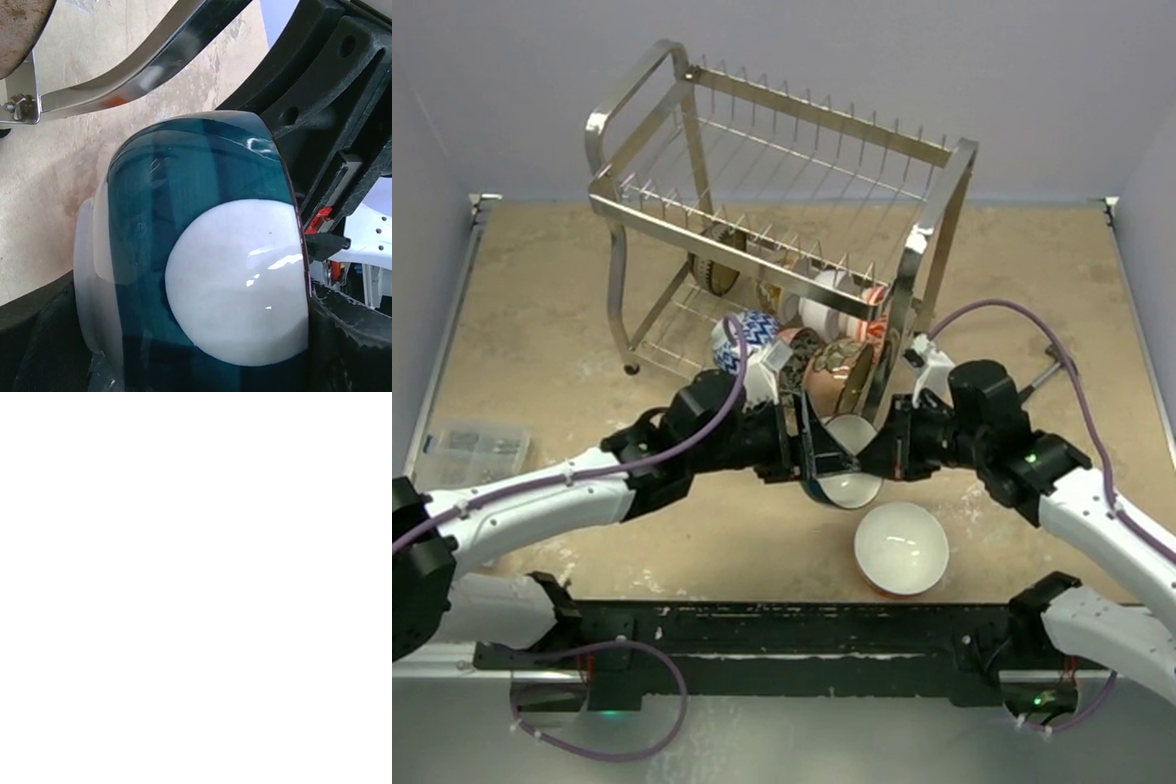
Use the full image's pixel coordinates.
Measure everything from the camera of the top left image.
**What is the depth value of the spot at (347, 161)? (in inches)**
5.9

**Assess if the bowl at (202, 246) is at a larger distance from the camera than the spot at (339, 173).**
no

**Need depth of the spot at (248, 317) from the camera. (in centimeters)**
8.2

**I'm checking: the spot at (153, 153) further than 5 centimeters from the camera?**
yes

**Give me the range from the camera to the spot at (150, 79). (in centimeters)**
15.1

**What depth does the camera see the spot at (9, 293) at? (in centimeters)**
24.8

